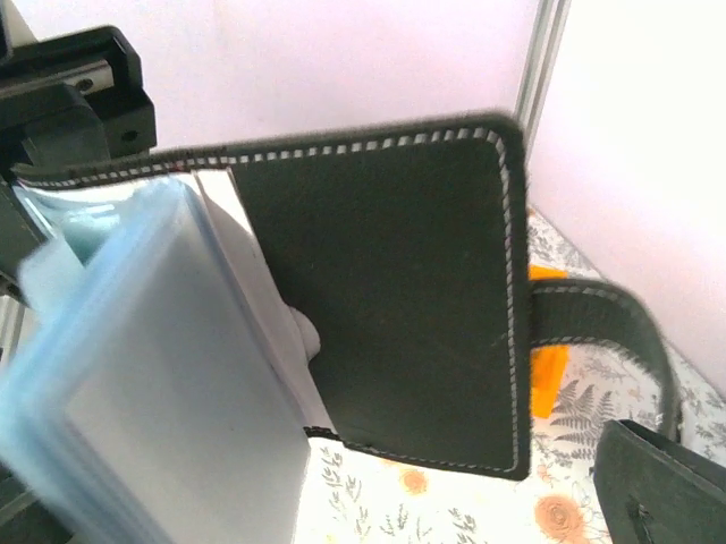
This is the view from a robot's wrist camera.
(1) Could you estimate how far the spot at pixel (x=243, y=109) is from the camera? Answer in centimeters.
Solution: 62.2
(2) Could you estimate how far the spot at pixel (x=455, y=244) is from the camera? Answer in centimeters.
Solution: 10.0
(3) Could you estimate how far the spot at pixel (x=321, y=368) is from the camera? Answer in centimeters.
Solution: 13.8
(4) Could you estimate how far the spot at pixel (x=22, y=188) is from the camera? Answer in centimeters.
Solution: 13.0
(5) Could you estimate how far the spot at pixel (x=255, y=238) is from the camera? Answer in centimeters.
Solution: 11.4
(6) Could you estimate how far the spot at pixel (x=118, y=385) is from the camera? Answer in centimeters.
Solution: 7.6
